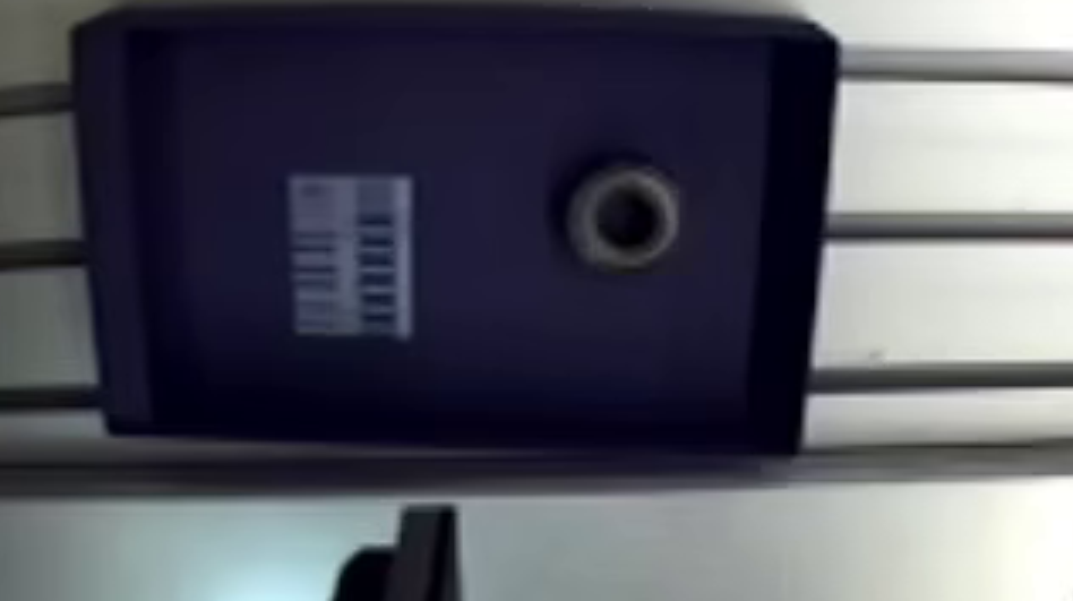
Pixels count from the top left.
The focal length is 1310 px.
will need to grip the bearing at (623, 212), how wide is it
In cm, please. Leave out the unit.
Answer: 3.3
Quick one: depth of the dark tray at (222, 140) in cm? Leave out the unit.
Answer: 36.9
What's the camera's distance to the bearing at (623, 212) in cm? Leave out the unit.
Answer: 37.6
